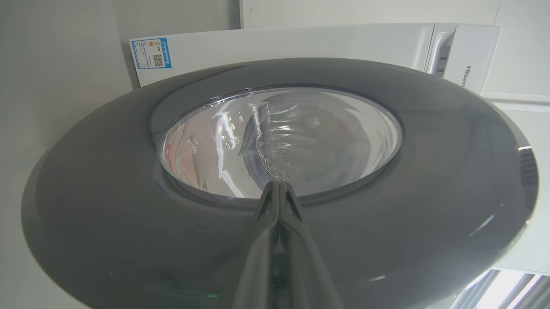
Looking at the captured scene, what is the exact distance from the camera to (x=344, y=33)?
0.357m

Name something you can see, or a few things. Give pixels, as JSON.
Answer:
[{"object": "open washing machine door", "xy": [107, 214]}]
